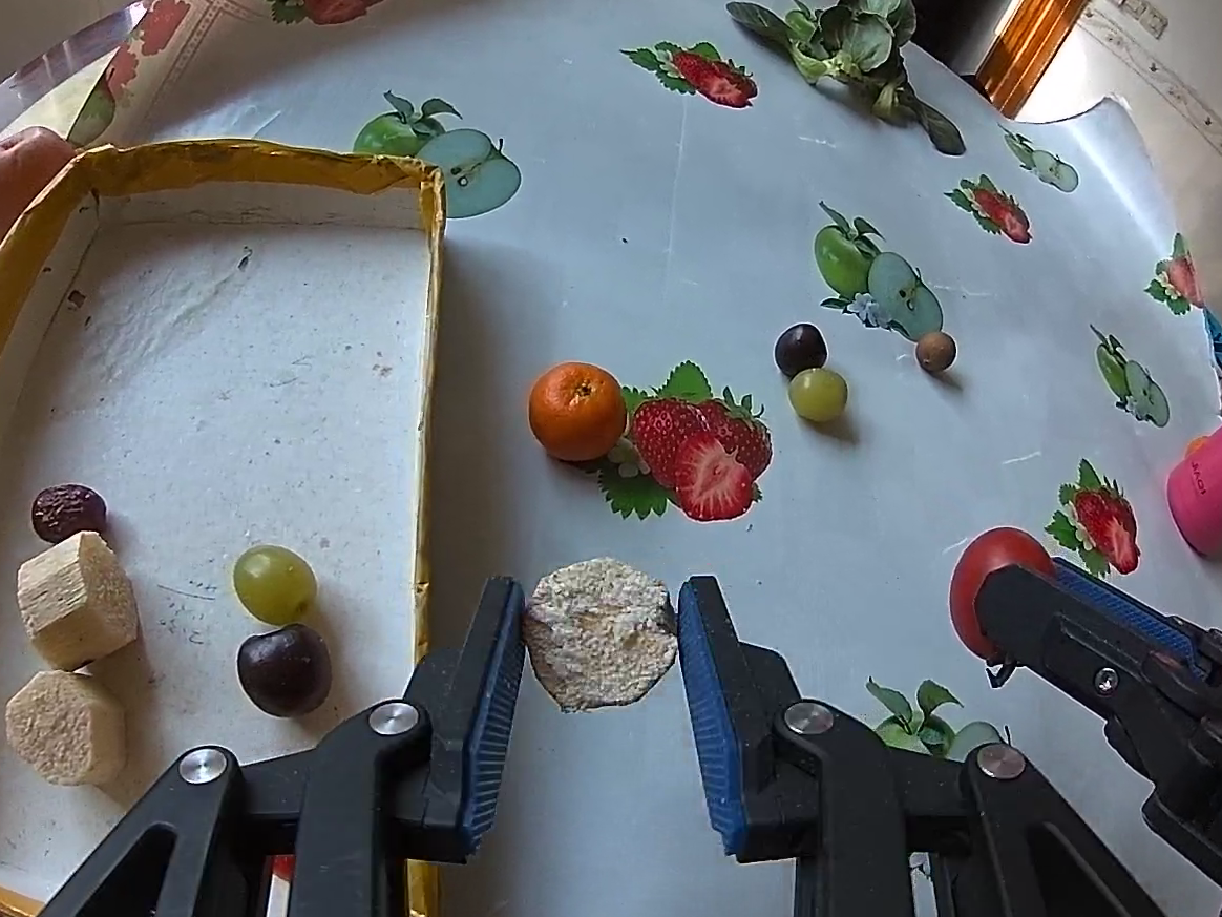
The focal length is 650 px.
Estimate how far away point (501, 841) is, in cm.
16.3
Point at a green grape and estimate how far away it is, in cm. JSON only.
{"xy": [819, 393], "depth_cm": 26.7}
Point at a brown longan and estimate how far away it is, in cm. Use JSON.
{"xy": [935, 351], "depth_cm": 30.6}
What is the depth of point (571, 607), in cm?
12.0
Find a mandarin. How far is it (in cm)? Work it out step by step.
Pixel: (577, 412)
Endpoints: (564, 363), (589, 463)
Size in the image = √((589 − 564)² + (463 − 363)²) = 103 px
Actual size ≈ 3.6 cm
Distance = focal length × actual size / size in the image = 650 × 3.6 / 103 = 22.7 cm
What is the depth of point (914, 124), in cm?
43.6
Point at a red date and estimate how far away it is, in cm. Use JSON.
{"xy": [68, 512], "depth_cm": 16.1}
